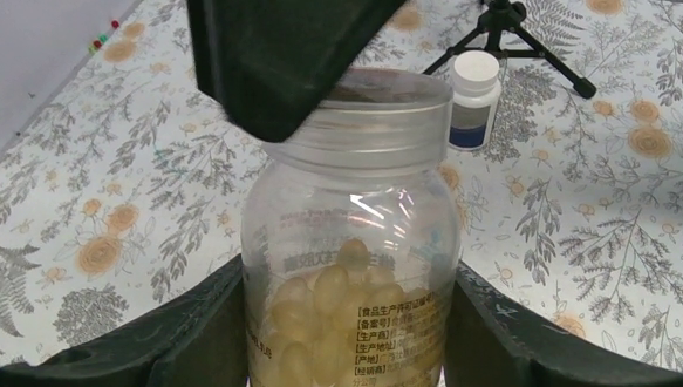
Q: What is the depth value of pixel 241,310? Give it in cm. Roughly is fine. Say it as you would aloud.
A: Twelve centimetres.
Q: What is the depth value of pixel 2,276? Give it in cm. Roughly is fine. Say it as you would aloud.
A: Forty-six centimetres.
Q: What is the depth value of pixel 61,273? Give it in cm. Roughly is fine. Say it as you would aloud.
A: Forty-six centimetres.
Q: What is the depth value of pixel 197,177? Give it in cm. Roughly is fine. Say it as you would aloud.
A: Fifty-one centimetres.
